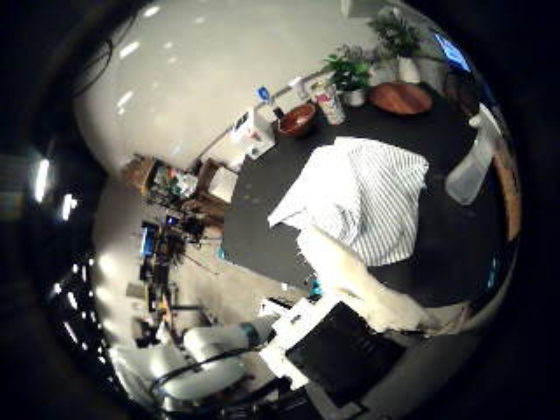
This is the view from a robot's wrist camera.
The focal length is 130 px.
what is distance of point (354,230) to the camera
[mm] roughly 277 millimeters
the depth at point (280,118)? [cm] roughly 57.8 centimeters
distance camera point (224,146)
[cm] roughly 116.6 centimeters
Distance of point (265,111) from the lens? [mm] roughly 766 millimeters
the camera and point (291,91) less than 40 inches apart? yes
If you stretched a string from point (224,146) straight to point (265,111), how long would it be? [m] roughly 0.589 meters
